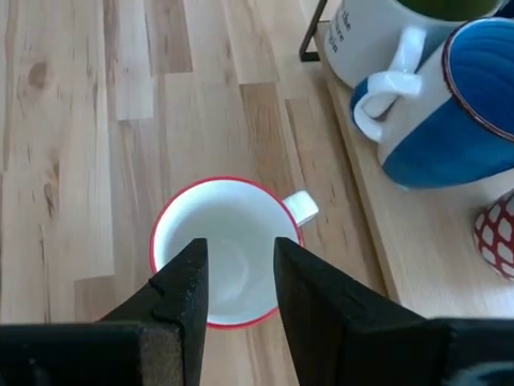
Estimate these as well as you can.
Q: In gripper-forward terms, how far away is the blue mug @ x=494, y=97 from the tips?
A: 14.4 centimetres
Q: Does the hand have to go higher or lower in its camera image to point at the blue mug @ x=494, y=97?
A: up
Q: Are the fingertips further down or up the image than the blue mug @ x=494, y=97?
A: down
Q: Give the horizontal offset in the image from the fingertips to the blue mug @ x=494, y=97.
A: right: 17.9 centimetres
